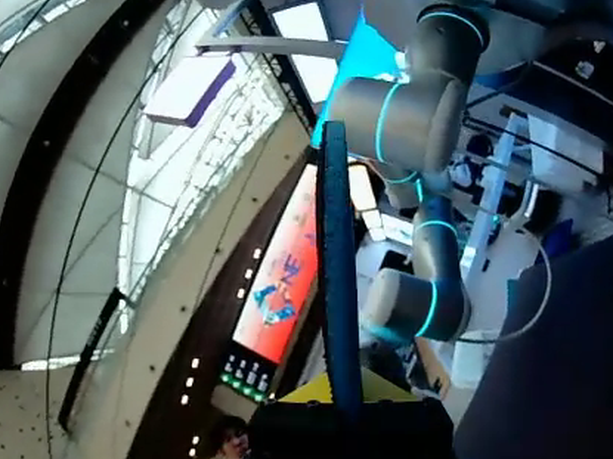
camera depth of pixel (464, 161): 2.22m
camera depth of pixel (305, 192): 6.92m
estimated 3D distance, pixel (223, 142) to pixel (455, 359): 5.36m
distance from pixel (464, 161) to pixel (340, 50): 1.29m
Distance (pixel (188, 397), pixel (279, 229)): 4.35m
